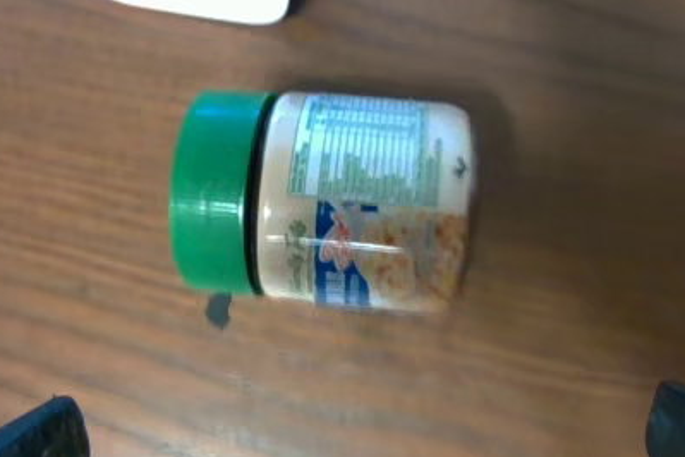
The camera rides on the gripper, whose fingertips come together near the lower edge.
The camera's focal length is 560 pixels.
Input: If we only count the gripper's forward direction, how far is the bottle at (323, 179) from the fingertips? Answer in meters.
Output: 0.073
Input: The gripper needs to line up with the bottle at (323, 179); what side-to-side move does that take? Answer in meters. Positive means right.
Output: -0.009
Input: tell me up or down in the wrist image to point at the bottle at (323, 179)
Output: up
